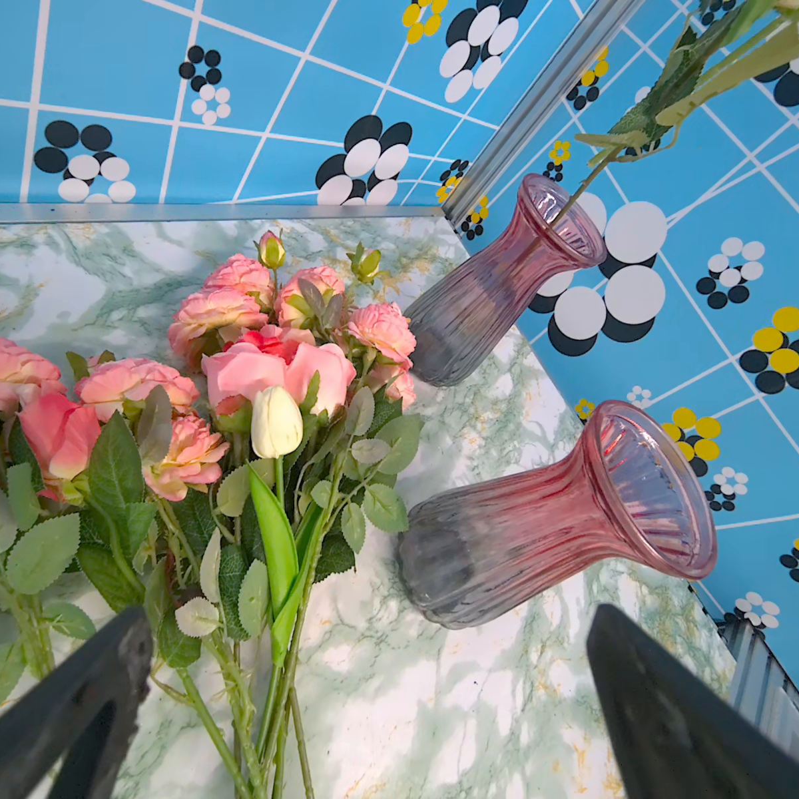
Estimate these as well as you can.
After rotating the image a quarter turn to the right, would the pink bloom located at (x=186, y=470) sit above or below the broad green leaf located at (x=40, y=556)?
=> Below.
Sliding the broad green leaf toward the ribbed pink vase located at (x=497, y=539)? Push it left or right, as the camera sees it?
=> Right.
From the camera's viewpoint, would 'go left of the pink bloom' be a good hint for finding the ribbed pink vase?
=> No.
